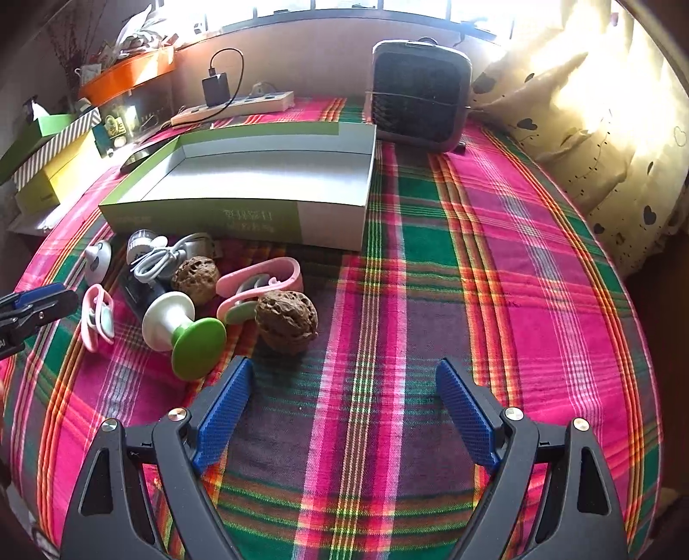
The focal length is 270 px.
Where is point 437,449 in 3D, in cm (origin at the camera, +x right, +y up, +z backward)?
(4.2, -7.1, -9.6)

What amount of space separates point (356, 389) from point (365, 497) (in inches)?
1.99

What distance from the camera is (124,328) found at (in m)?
0.13

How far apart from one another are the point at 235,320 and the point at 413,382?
92 millimetres

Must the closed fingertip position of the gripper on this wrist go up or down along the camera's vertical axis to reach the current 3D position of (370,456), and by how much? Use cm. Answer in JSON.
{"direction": "down", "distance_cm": 3.4}

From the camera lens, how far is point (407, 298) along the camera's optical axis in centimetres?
14.5

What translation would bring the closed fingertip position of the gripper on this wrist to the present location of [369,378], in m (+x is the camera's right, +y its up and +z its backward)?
(0.011, -0.005, 0.011)

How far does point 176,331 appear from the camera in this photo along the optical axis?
0.334 feet

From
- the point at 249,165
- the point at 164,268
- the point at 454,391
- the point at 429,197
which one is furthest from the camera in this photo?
the point at 249,165

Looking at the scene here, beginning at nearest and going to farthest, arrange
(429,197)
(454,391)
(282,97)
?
1. (454,391)
2. (429,197)
3. (282,97)

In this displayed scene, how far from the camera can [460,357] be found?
0.405 ft

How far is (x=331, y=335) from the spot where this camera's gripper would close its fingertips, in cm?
1.5

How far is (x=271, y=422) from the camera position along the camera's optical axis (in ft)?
0.34

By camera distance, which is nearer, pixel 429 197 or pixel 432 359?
pixel 432 359

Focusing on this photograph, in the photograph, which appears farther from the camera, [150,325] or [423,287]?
[423,287]

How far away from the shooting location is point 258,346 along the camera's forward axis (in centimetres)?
12.6

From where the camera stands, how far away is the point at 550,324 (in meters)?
0.13

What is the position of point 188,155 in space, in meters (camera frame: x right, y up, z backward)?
(-0.195, 0.168, -0.262)

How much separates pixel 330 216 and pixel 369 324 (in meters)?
0.06

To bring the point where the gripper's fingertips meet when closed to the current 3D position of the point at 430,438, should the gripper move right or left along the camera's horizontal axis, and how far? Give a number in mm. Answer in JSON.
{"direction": "right", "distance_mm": 38}

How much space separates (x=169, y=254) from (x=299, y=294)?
8.6 cm

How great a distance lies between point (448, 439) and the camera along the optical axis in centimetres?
9.9

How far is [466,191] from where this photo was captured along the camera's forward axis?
0.22m

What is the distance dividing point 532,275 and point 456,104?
190 mm

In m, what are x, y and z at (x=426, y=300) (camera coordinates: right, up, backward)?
(0.047, -0.006, -0.144)

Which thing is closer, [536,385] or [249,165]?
[536,385]

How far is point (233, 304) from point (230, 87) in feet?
2.04
